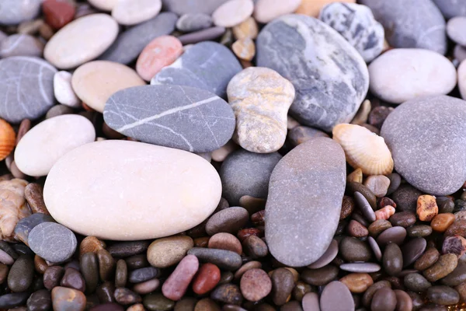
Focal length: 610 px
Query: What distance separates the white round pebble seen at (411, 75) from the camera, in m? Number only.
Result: 0.314
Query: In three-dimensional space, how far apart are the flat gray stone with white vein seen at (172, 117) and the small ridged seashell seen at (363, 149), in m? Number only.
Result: 0.089
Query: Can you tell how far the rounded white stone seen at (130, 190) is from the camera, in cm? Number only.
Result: 25.8
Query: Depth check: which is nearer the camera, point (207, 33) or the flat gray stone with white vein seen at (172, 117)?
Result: flat gray stone with white vein seen at (172, 117)
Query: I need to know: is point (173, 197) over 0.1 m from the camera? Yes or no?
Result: yes
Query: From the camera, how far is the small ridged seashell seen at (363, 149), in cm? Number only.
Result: 28.0
